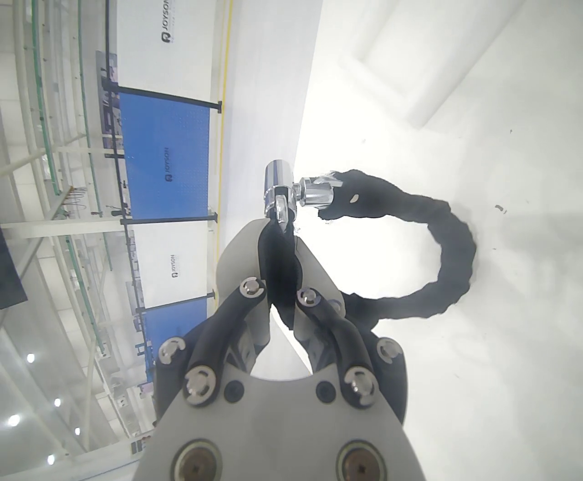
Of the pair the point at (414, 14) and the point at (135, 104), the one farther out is the point at (135, 104).
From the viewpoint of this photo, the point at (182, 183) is 2.49m away.
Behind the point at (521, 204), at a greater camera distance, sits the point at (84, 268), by 3.02m.
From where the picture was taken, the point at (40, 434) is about 3.04m away.
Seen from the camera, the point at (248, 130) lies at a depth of 1.89m.
